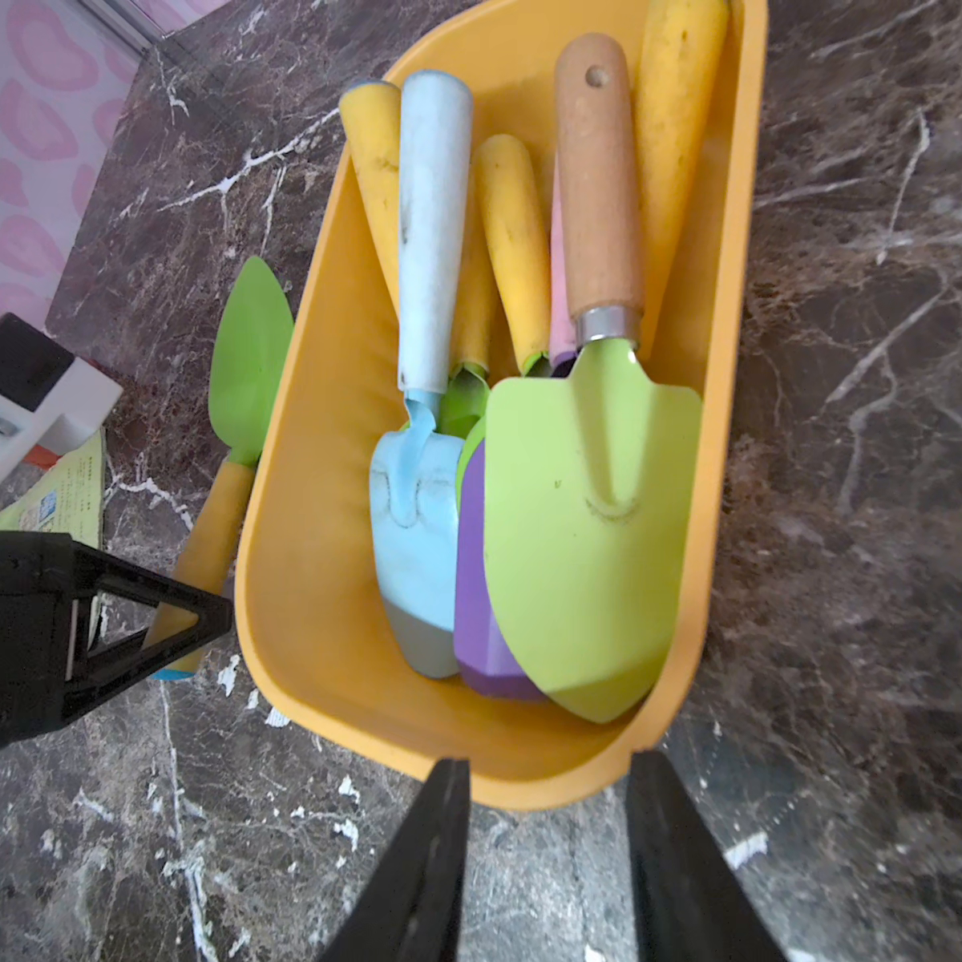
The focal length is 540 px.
Input: From the jaws, how far left or right is the storage box at [309, 584] (m)?
Output: Left: 0.089 m.
Input: Robot, how far forward along the tool axis is the storage box at [309, 584] from your fingertips (m)?
Output: 0.106 m.
